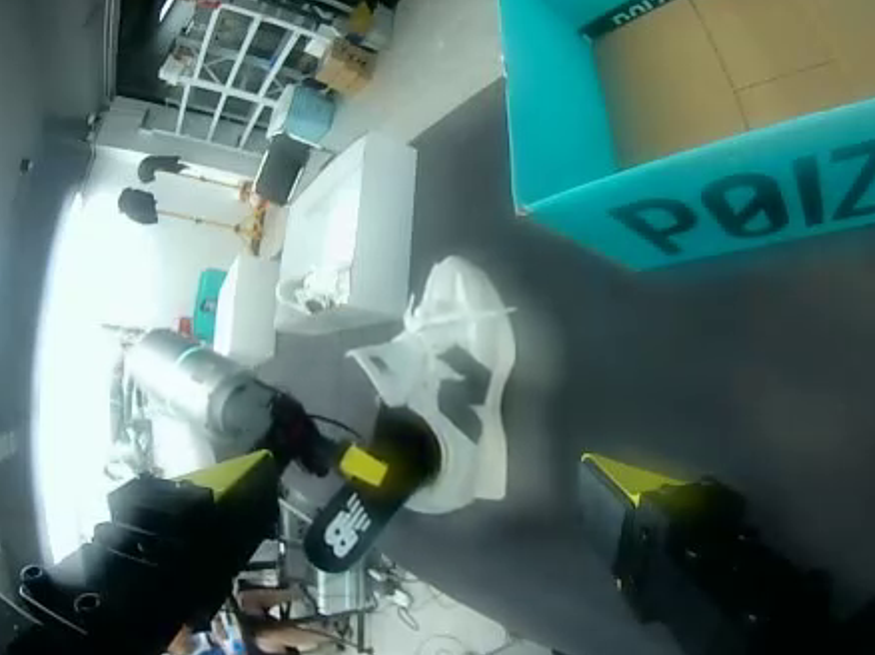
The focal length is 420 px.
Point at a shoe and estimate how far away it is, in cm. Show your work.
Location: (442, 368)
Opposite edges: (419, 302), (491, 497)
Size in pixels = √((491 − 419)² + (497 − 302)²) = 208 px
Actual size ≈ 23.1 cm
Depth = focal length × actual size ÷ size in pixels = 420 × 23.1 ÷ 208 = 46.6 cm
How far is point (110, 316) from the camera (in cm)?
344.3
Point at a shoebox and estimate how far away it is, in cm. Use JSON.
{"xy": [346, 68], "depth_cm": 286.7}
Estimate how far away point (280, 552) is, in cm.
185.1
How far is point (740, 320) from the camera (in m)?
0.260
